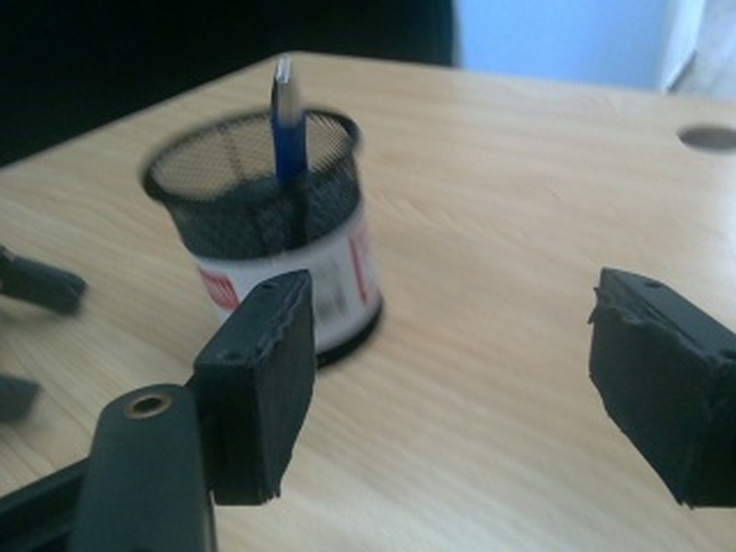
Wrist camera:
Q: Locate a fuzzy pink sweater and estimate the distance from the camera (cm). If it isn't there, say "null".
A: null
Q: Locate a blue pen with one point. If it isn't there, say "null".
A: <286, 120>
